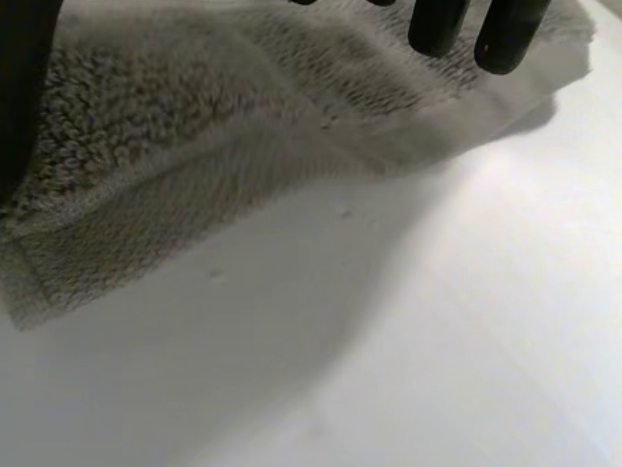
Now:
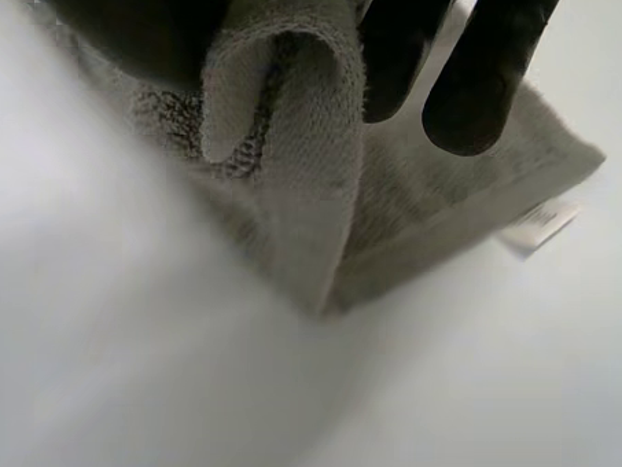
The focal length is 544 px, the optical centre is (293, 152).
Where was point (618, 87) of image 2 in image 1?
[615, 145]
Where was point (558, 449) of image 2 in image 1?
out of view
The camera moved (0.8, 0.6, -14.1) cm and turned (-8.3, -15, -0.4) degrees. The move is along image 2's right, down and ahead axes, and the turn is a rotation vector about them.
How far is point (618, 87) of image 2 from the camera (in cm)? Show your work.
In image 1: (615, 145)
Lens distortion: small
Corrected for the turn = (615, 145) rotated by (8.3, 15, 0.4) degrees = (856, 57)
Parallax in x = 856 - 618 = 238 px
Pixels from centre = 856 - 293 = 563 px
Depth = (focal length * move right - pixels from centre * move ahead) / parallax = (544 * 0.8 - 563 * (-14.1)) / 238 = (435.2 - (-7938.3)) / 238 = 8373.5 / 238 = 35.2 cm
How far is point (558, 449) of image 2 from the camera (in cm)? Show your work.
In image 1: out of view, so can't triangulate
Depth: about 20.8 cm
